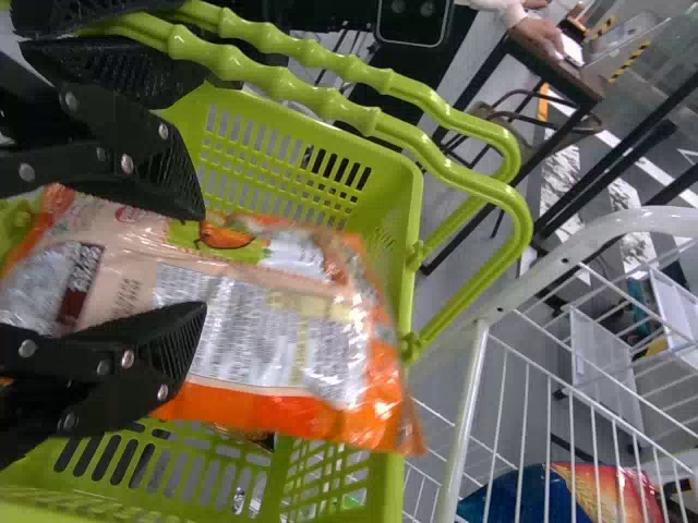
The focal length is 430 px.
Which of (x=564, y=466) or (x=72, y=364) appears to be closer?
(x=72, y=364)

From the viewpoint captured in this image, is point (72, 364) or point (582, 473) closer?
point (72, 364)

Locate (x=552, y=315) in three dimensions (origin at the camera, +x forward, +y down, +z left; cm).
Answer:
(220.0, 29.1, -102.0)

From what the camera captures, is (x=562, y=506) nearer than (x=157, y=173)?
No

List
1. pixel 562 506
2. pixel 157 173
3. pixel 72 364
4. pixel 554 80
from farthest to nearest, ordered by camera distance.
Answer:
pixel 554 80, pixel 562 506, pixel 157 173, pixel 72 364

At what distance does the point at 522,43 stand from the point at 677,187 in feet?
3.672

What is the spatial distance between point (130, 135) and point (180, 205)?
3.4 cm

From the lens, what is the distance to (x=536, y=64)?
1.247m

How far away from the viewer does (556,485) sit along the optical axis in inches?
14.47

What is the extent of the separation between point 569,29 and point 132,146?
6.881 feet

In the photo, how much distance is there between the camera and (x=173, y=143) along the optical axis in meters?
0.146

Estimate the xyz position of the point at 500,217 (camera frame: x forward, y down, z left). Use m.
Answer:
(2.463, -0.240, -0.838)

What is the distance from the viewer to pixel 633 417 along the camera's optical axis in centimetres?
182.1

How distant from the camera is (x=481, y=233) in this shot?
7.854ft

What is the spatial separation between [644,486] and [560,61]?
1226 mm

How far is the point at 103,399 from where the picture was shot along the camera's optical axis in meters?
0.120

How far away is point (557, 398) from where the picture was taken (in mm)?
1867

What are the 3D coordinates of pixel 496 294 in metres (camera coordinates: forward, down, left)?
(0.383, 0.032, -0.127)

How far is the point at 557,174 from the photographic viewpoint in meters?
3.332

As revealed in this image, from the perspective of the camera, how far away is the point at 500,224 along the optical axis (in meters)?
2.502

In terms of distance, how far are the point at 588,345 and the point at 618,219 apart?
2011 millimetres

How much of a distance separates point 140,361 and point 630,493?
41.3 cm

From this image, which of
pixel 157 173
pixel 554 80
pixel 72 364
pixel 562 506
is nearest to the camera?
pixel 72 364
